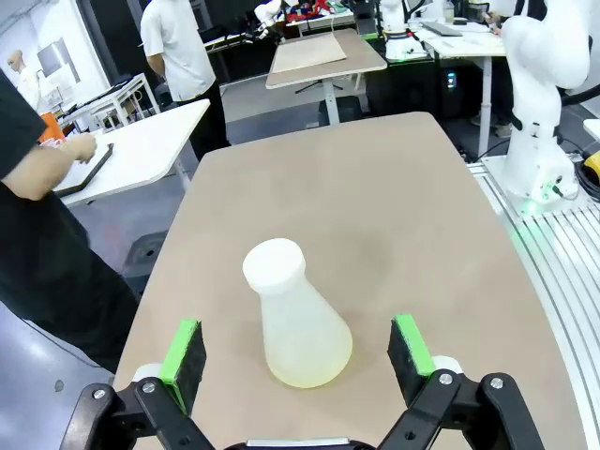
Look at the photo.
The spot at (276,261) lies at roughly 280 millimetres from the camera.
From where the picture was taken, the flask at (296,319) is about 297 millimetres away.
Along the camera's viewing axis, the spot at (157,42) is 1609 millimetres out.
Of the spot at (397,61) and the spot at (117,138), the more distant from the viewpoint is the spot at (397,61).
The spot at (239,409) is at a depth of 355 millimetres.
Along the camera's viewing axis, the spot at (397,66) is 1549 millimetres out.
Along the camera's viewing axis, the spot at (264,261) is 282 millimetres out.
